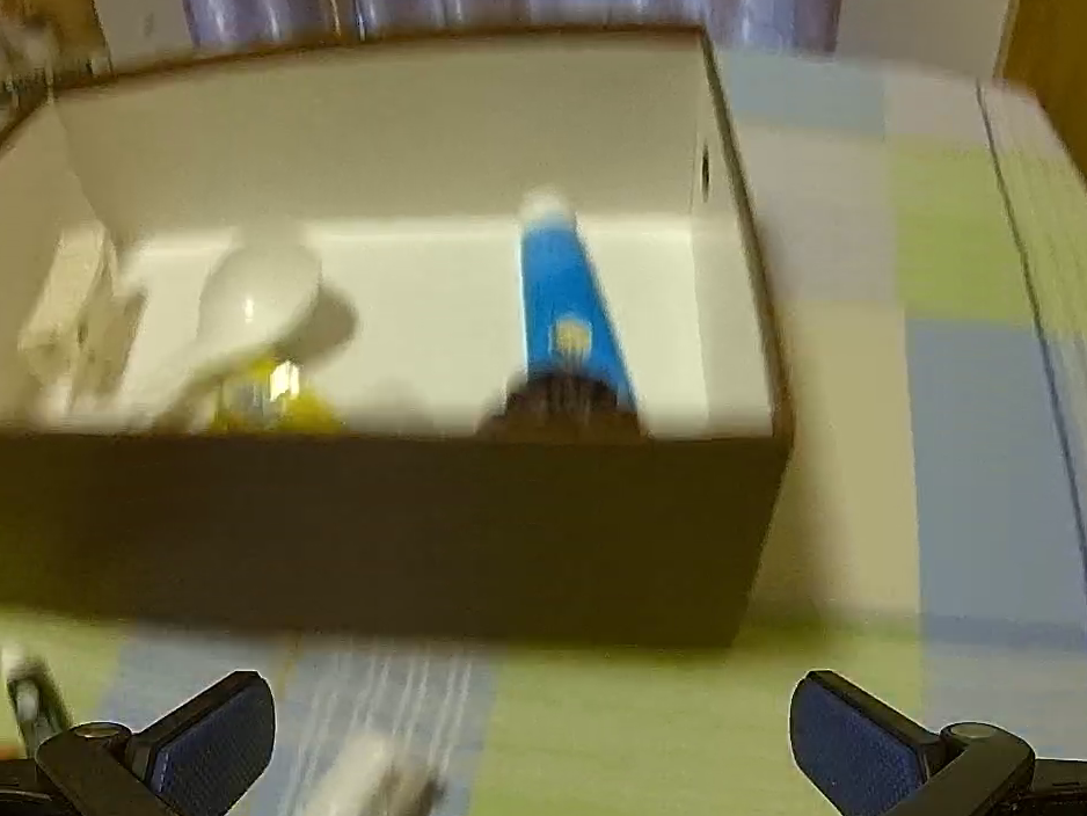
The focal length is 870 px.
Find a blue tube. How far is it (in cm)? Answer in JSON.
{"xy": [568, 320], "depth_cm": 37.1}
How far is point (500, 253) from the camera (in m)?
0.429
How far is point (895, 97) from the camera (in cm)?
52.8
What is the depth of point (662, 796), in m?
0.261
